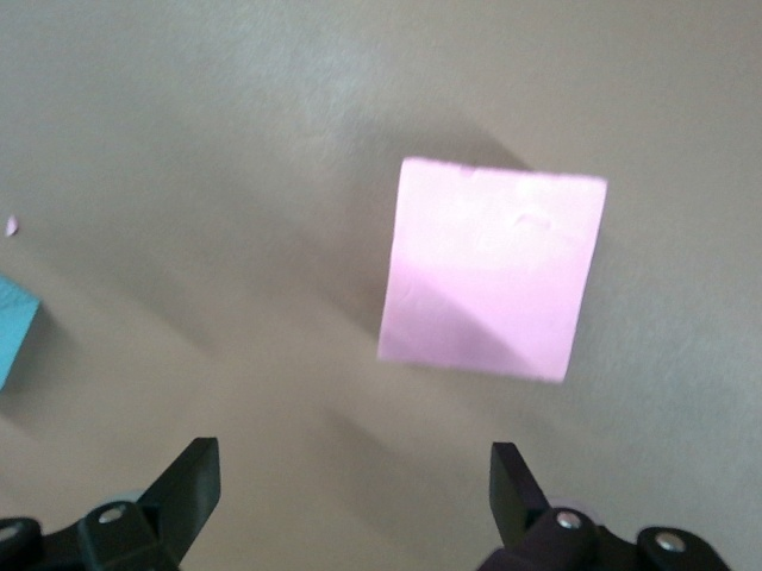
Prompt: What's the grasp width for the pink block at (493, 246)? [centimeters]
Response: Roughly 5.8 centimeters

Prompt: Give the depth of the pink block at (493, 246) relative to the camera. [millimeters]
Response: Roughly 138 millimeters

